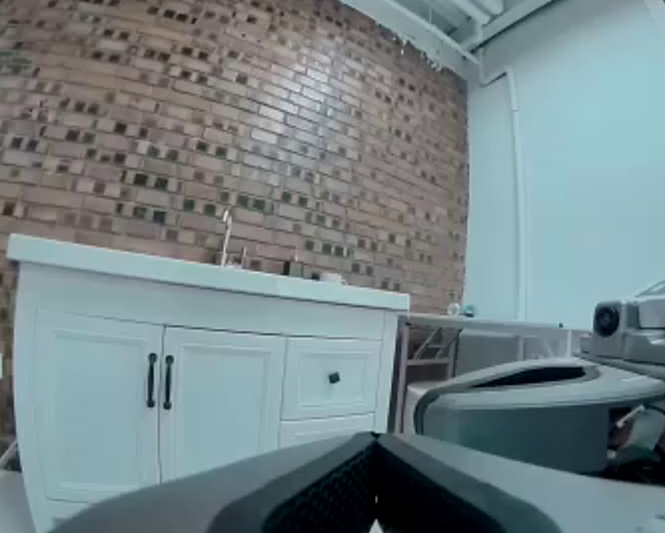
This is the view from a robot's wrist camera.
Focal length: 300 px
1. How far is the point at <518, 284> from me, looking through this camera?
1.41 m
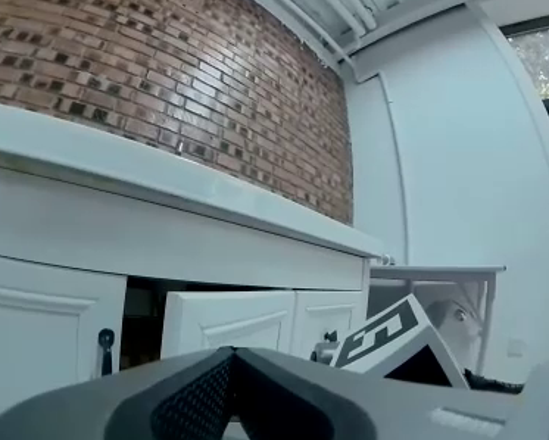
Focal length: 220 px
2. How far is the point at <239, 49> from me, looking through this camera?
1.09 m
